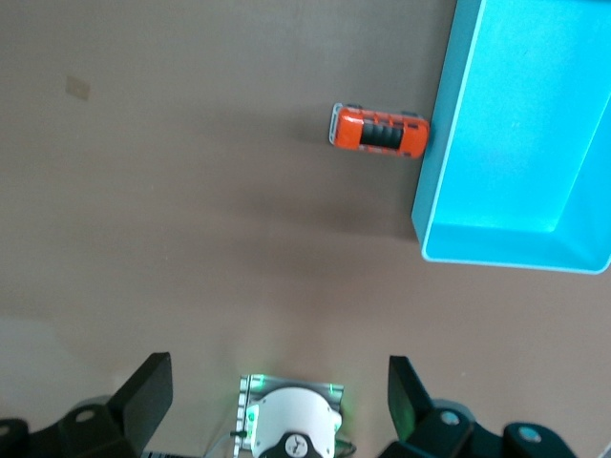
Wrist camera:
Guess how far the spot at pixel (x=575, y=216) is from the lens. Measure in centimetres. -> That's 50.8 centimetres.
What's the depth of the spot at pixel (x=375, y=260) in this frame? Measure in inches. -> It's about 22.7 inches away.
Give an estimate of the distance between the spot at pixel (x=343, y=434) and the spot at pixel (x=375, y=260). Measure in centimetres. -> I'd say 41.1 centimetres.
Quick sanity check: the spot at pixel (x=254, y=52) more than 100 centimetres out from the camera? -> Nope
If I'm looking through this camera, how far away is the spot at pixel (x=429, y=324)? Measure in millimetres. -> 627 millimetres from the camera.
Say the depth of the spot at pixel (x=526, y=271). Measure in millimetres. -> The spot at pixel (x=526, y=271) sits about 579 millimetres away.
